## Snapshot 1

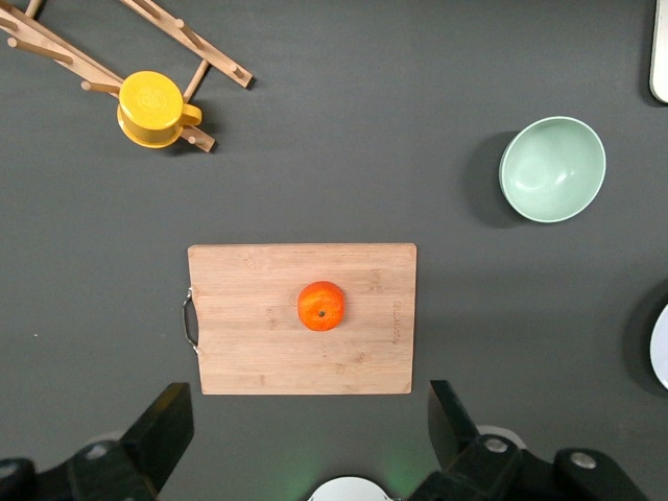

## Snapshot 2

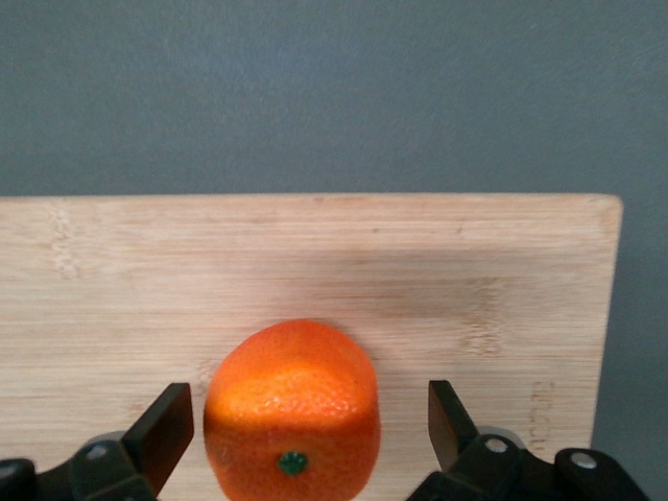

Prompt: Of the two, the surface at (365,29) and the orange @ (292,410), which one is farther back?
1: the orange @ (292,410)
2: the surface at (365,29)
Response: 2: the surface at (365,29)

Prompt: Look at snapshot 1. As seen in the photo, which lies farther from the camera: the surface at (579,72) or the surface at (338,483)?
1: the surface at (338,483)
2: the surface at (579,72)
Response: 1: the surface at (338,483)

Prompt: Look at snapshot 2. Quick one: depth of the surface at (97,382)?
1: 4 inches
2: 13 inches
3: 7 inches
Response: 3: 7 inches

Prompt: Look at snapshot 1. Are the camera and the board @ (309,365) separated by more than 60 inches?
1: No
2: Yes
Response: 1: No

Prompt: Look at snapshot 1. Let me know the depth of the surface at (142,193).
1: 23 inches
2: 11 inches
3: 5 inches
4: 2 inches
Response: 1: 23 inches

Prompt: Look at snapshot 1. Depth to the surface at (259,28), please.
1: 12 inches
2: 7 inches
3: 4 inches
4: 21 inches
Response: 4: 21 inches

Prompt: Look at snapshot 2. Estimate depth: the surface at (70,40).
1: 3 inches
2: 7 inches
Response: 2: 7 inches

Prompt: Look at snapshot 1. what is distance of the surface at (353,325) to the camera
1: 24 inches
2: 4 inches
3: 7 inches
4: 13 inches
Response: 1: 24 inches

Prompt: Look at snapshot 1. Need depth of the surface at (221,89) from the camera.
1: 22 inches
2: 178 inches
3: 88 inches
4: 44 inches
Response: 1: 22 inches

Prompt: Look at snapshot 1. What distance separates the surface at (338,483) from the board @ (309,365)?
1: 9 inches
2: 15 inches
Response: 1: 9 inches

